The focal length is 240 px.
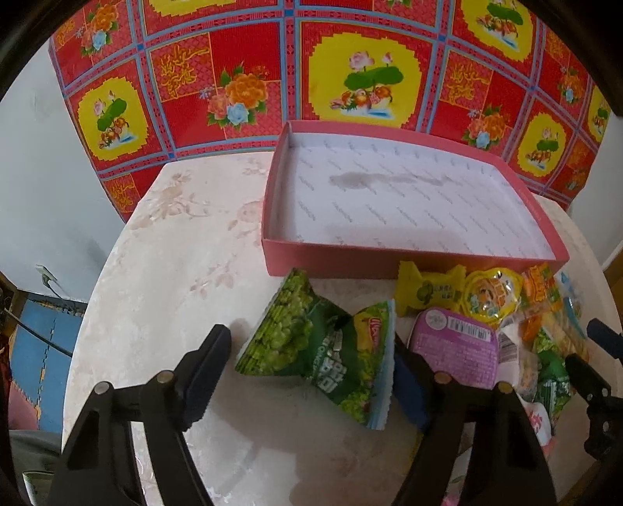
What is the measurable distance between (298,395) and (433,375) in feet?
0.210

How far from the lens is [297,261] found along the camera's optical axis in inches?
5.12

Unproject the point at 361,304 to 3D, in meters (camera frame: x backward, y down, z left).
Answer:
(-0.133, 0.022, -0.034)

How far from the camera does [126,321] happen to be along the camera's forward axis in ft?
0.395

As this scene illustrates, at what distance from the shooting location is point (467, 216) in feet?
0.590

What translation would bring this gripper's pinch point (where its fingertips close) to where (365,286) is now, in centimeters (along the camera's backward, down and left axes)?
(-0.9, -2.2, -3.8)

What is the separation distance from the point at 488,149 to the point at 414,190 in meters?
0.167

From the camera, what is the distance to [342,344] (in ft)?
0.300

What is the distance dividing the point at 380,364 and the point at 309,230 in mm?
106

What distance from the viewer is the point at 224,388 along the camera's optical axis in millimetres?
104

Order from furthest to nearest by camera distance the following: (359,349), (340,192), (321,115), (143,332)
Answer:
(321,115) → (340,192) → (143,332) → (359,349)

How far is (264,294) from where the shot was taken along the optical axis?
0.447ft

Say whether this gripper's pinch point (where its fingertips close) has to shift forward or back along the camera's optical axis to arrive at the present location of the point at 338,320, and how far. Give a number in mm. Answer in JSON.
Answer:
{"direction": "back", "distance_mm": 32}

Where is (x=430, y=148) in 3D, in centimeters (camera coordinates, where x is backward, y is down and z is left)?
(-22.7, -13.9, -15.2)

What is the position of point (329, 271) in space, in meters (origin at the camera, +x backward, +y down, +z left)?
(-0.136, 0.003, -0.016)

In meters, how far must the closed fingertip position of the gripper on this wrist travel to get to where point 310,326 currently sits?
0.035

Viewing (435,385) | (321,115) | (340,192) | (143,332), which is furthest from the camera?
(321,115)

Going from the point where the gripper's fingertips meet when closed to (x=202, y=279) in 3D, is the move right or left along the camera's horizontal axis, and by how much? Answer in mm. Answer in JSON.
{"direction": "left", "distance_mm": 63}

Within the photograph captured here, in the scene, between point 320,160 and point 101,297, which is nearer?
point 101,297

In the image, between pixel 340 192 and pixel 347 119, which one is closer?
pixel 340 192

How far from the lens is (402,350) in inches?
3.43

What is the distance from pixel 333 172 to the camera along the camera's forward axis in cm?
20.7

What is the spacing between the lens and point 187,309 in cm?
12.9

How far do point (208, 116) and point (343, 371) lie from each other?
25.9cm

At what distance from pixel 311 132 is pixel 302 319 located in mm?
207

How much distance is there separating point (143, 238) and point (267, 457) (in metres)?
0.176

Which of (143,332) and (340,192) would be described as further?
(340,192)
